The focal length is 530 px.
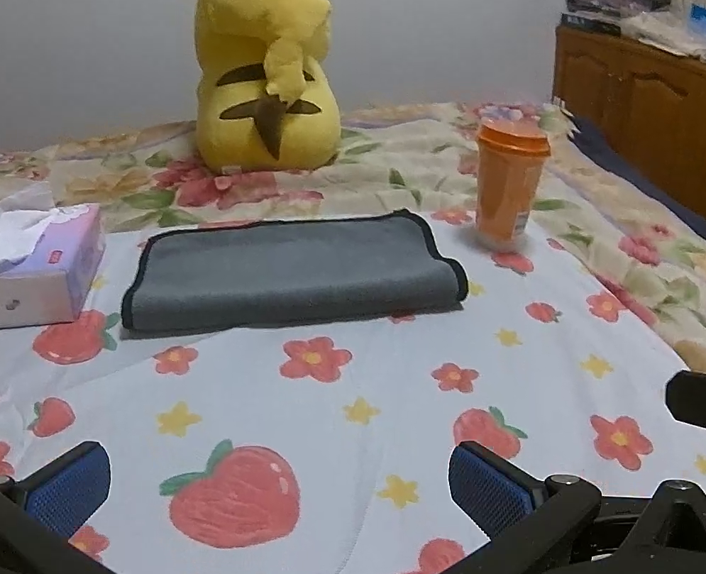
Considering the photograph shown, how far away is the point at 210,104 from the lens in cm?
78.8

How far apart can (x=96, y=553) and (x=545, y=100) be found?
2.21 meters

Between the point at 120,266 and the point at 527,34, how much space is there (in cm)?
190.2

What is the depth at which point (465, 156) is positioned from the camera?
93.0 centimetres

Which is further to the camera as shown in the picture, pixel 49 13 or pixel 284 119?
pixel 49 13

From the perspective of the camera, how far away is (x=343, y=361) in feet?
1.34

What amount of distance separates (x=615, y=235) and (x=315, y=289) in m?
0.49

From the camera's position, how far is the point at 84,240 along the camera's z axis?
468mm

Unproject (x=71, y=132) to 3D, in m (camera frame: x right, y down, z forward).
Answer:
(-0.971, -0.566, 1.617)

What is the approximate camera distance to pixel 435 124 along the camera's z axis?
107.0cm

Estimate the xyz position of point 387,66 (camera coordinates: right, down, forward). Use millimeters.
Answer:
(140, -802, 1808)

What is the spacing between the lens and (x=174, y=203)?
69.7 cm

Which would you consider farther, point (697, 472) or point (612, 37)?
point (612, 37)

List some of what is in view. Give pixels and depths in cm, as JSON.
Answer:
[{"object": "grey black-edged folded cloth towel", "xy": [293, 277], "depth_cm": 47.4}]

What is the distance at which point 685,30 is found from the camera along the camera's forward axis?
1347mm

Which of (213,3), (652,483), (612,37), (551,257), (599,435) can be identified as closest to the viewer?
(652,483)

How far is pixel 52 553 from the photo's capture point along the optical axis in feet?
0.20

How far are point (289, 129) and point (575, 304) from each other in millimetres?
493
